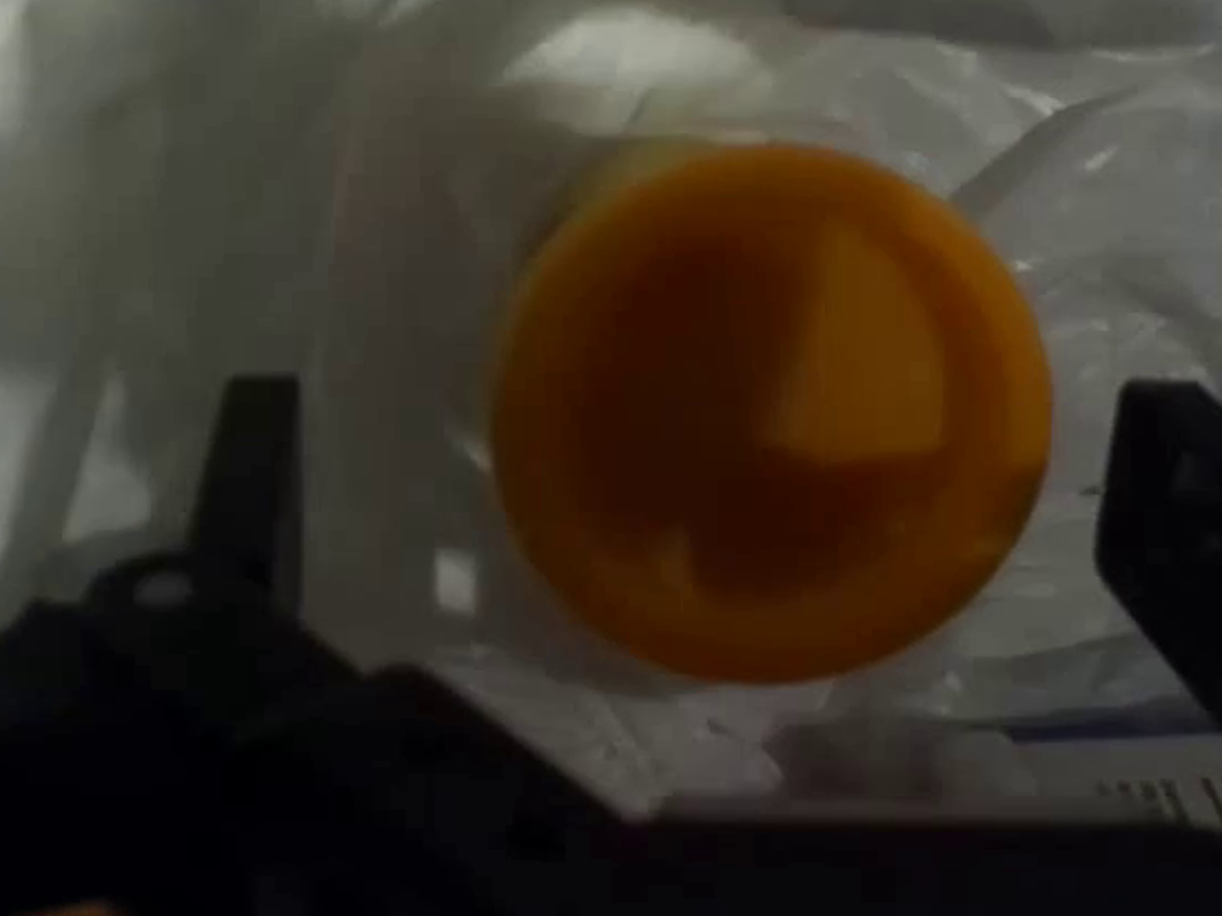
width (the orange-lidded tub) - 5 centimeters
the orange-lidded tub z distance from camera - 15 centimeters
